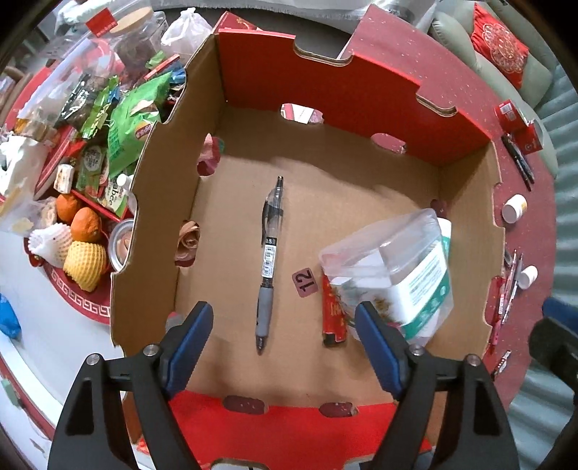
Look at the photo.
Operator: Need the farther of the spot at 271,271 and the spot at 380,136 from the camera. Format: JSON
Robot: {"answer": "spot at 380,136"}
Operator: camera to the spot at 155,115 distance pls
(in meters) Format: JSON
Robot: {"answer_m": 0.248}
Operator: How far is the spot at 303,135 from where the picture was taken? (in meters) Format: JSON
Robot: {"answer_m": 0.181}
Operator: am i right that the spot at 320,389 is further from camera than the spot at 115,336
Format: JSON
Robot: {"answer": true}
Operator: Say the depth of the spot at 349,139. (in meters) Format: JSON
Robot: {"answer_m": 0.186}
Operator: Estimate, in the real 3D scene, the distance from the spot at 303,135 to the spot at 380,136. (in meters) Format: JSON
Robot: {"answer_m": 0.082}
